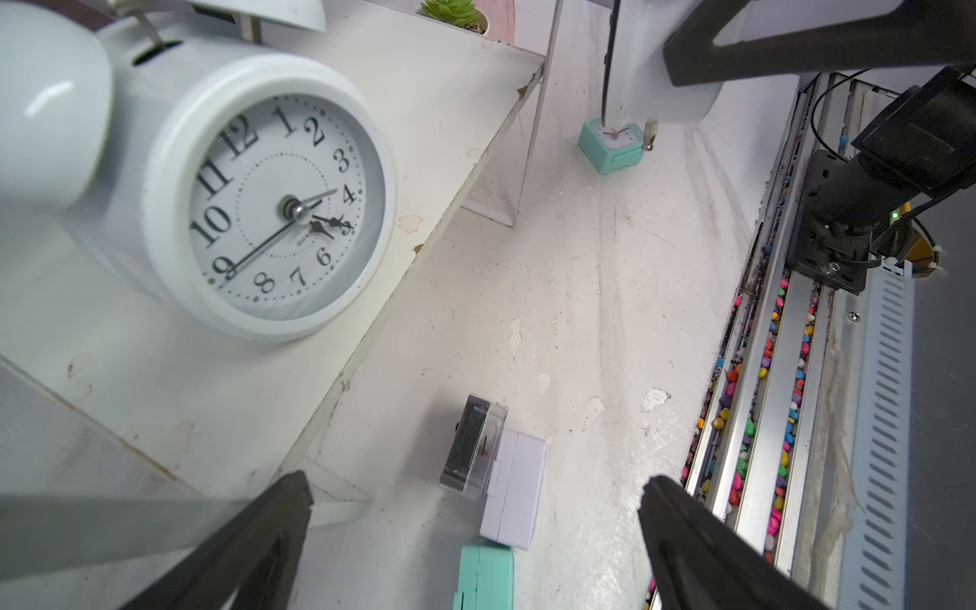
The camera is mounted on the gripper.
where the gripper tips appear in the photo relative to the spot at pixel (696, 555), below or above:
above
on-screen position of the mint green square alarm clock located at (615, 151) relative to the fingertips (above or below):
above
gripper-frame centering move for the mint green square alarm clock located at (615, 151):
right: 15.8 centimetres; up: 5.4 centimetres
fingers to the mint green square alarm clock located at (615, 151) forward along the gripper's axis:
37.1 centimetres
